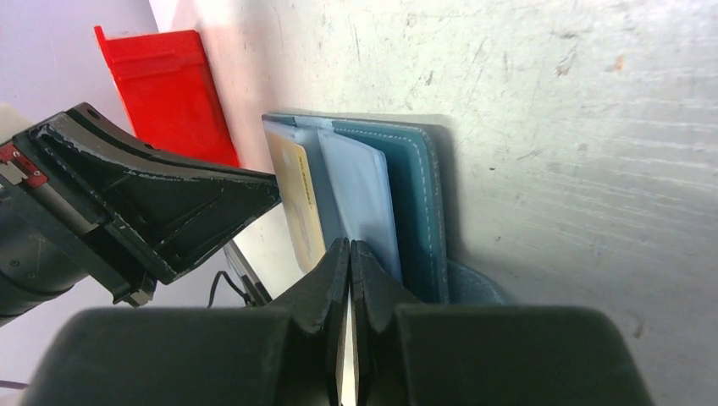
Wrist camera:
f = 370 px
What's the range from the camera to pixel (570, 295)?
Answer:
Looks like 80 millimetres.
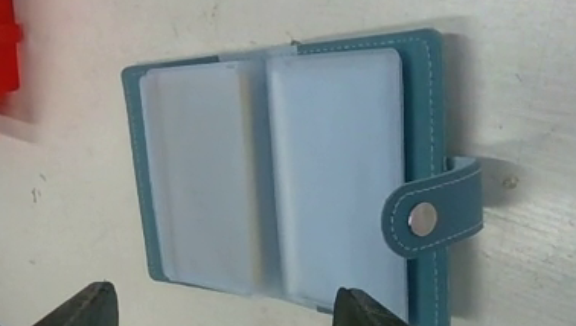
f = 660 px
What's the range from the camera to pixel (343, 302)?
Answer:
Looks like 134 millimetres.
